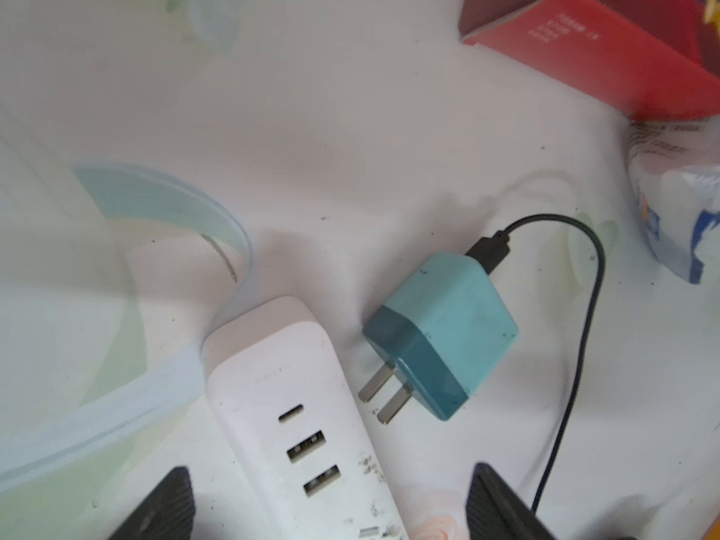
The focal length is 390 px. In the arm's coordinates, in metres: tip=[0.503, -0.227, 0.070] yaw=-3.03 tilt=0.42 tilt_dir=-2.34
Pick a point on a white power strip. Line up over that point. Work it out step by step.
White power strip: pixel (278, 394)
Where the gripper would land: (303, 418)
Offset right in the image ≈ -0.008 m
Offset up in the image ≈ 0.010 m
Image right, in the arm's axes = (cos(yaw), sin(yaw)) = (cos(-3.03), sin(-3.03)) = (-0.994, -0.111)
Image up, in the arm's axes = (-sin(yaw), cos(yaw)) = (0.111, -0.994)
Move = offset right * image right + offset up * image up = -0.008 * (-0.994, -0.111) + 0.010 * (0.111, -0.994) = (0.009, -0.009) m
Target = tip + move = (0.503, -0.227) + (0.009, -0.009) = (0.512, -0.236) m
Distance to move = sqrt(0.009^2 + (-0.009)^2) = 0.013 m
Lined up before moving (within 0.02 m)? 0.013 < 0.02, so yes
